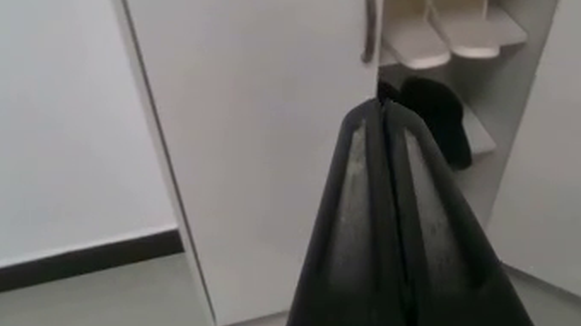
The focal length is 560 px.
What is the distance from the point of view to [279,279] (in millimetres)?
984

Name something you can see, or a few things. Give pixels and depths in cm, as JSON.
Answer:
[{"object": "handle", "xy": [369, 23], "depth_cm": 63.6}]

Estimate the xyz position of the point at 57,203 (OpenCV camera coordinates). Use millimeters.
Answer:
(-473, 83, 1173)

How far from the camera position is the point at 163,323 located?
4.099 feet

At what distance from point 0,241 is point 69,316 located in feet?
0.714

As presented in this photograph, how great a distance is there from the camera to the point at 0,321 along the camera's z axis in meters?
1.264

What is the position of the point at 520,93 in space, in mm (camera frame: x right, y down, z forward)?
(379, -115, 883)

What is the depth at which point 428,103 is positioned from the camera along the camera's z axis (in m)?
1.041

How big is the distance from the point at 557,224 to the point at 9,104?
98.2 centimetres

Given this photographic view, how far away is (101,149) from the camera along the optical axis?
1.097 meters

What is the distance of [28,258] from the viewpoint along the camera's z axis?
126.8cm

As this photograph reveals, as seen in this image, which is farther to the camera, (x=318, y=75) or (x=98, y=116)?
(x=98, y=116)

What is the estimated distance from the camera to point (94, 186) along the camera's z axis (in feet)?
3.816

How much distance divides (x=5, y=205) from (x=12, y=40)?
39.2cm

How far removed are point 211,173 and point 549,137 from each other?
0.532 m

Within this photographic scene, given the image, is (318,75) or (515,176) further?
(515,176)

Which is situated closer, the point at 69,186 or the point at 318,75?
the point at 318,75

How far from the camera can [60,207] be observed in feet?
3.883
